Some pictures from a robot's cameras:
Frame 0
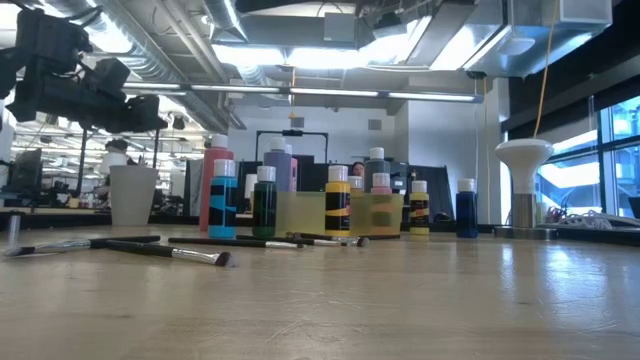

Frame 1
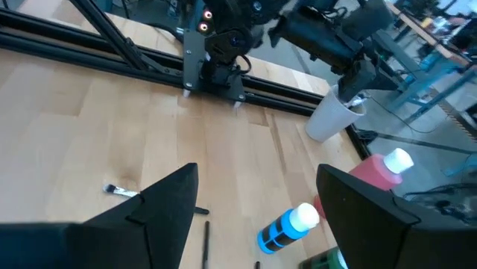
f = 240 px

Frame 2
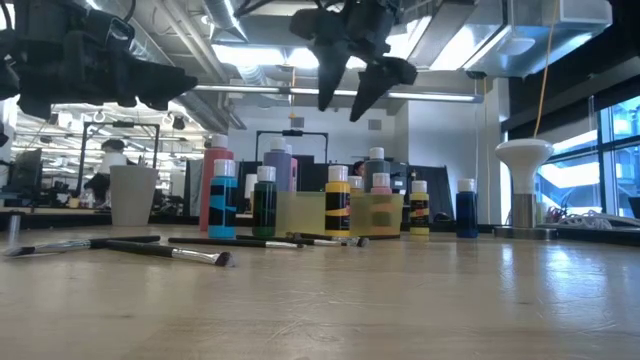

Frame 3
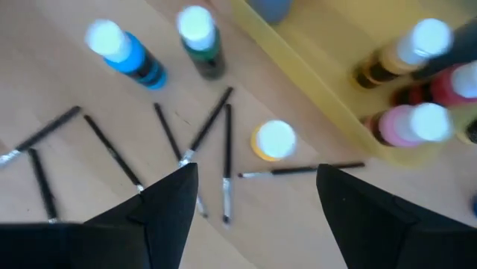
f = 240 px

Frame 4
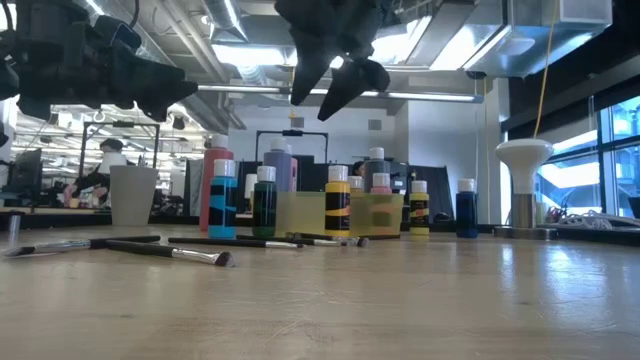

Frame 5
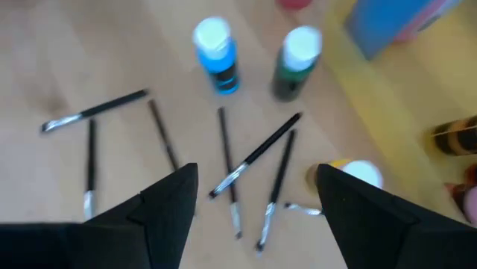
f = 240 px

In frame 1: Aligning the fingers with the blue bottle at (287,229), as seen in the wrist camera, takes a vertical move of 14.9 cm down.
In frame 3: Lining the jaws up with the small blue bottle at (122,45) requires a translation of 10.1 cm to the left and 5.3 cm up.
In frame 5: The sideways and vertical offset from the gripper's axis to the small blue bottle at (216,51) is 2.8 cm to the left and 4.8 cm up.
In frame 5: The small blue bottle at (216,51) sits 19.4 cm from the camera.
